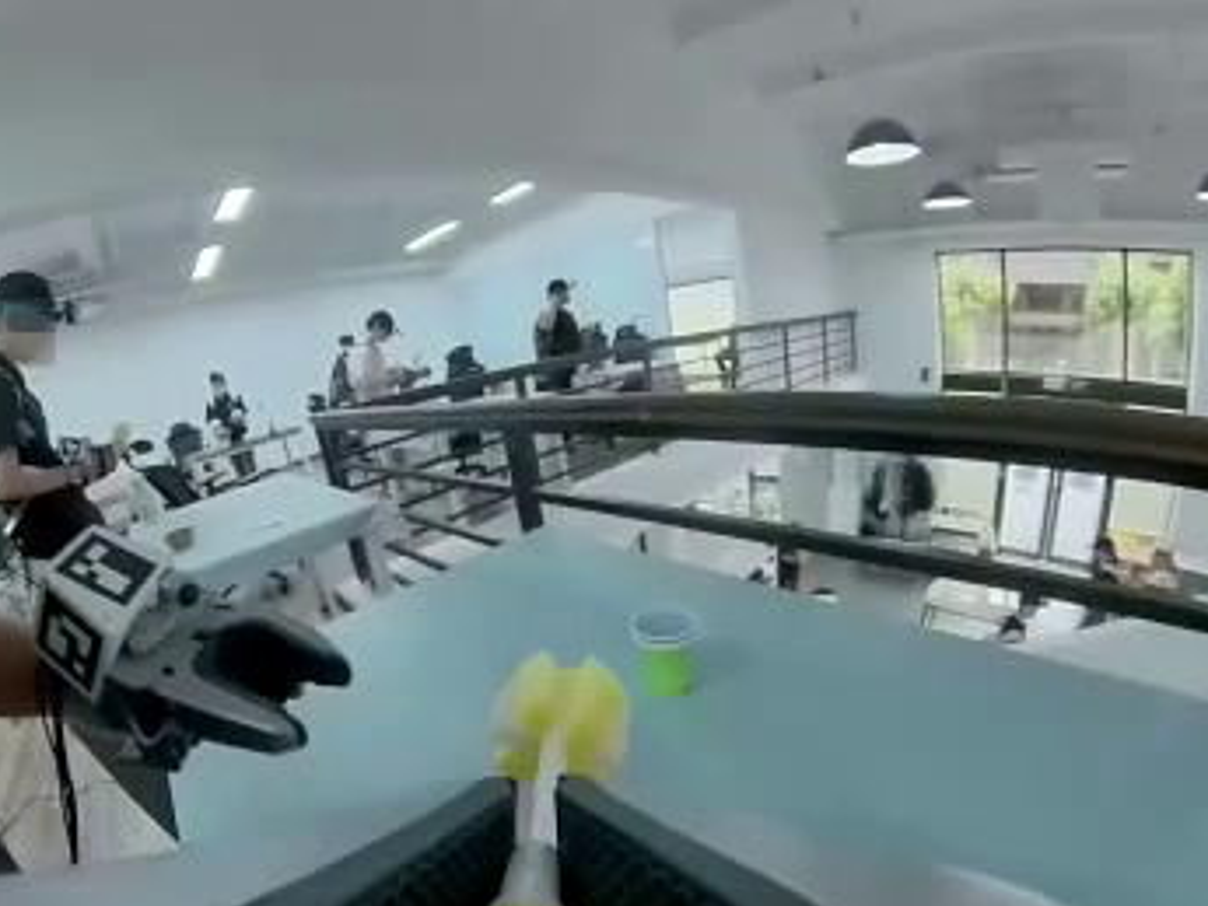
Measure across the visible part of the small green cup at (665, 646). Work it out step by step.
Real span ≈ 9.7 cm
Edges: (665, 606), (665, 694)
Apparent span = 694 − 606 = 88 px
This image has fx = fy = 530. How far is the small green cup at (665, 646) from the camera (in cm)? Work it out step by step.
Distance from the camera = focal length × real span / apparent span = 530 × 9.7 / 88 = 58.4 cm
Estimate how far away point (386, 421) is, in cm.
176.0
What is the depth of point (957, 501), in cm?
591.7
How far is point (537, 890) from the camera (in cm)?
9.2
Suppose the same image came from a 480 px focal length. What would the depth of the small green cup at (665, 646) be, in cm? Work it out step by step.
Distance from the camera = focal length × real span / apparent span = 480 × 9.7 / 88 = 52.9 cm
